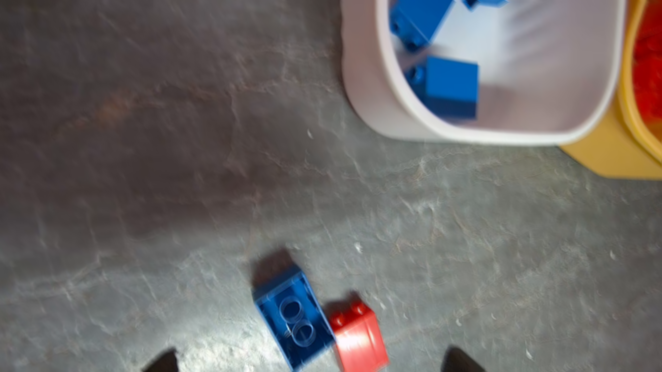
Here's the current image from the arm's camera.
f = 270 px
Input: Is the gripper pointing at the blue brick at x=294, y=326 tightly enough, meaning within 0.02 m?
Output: no
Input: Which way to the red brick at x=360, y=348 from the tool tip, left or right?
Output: Pretty sure it's right.
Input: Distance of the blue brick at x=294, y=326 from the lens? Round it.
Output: About 0.16 m from the camera.
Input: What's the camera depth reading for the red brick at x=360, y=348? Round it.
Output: Estimated at 0.18 m.
